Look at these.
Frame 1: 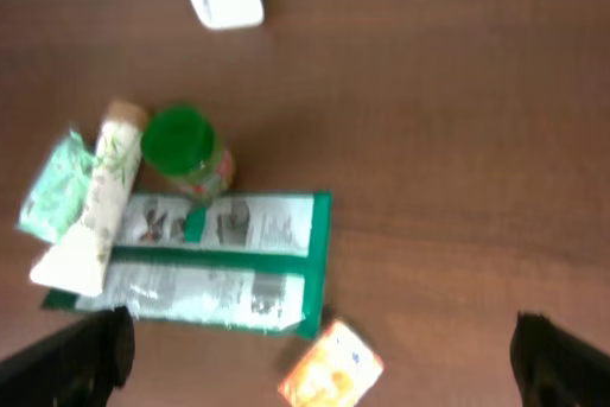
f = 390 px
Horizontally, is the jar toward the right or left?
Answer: left
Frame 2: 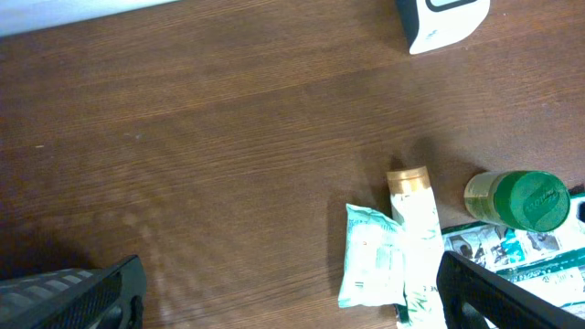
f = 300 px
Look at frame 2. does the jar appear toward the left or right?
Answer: right
